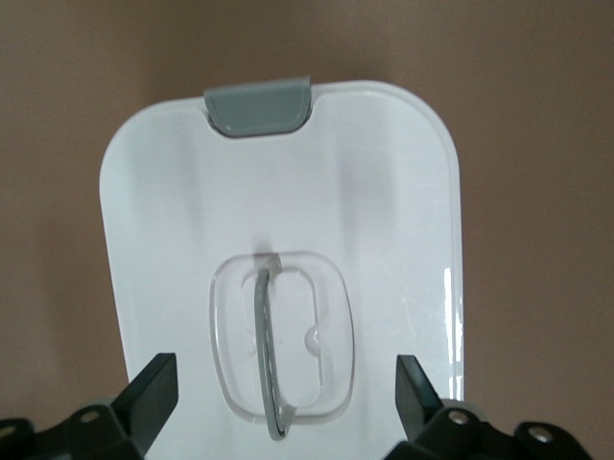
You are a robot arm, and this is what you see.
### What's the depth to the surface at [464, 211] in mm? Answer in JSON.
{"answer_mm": 370}

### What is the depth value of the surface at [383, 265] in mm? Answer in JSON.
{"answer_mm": 233}

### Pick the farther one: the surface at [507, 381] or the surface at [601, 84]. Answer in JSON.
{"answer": "surface at [507, 381]"}

